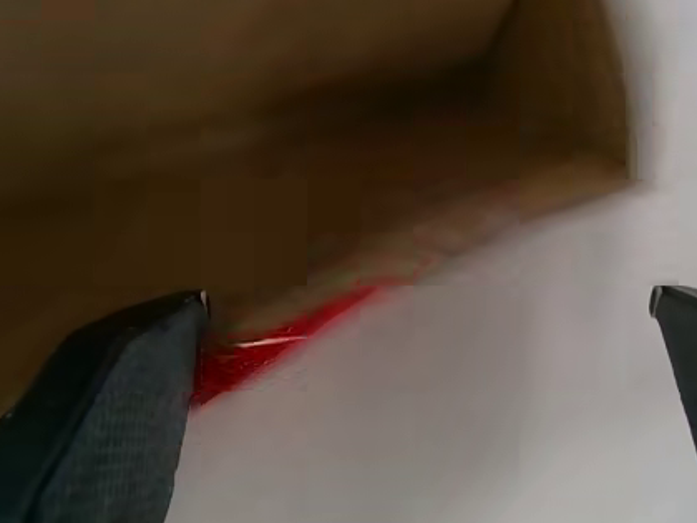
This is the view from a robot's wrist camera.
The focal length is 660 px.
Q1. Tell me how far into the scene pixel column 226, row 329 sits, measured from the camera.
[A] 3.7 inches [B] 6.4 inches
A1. A

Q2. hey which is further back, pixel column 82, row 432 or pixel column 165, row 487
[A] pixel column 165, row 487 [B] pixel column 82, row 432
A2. A

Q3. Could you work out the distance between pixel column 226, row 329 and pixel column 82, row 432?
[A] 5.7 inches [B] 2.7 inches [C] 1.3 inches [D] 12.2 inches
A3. C

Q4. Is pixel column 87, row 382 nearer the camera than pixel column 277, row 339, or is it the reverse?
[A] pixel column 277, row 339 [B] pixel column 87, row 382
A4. B

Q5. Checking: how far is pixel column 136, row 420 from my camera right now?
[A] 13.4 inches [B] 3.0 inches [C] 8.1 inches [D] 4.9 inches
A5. B

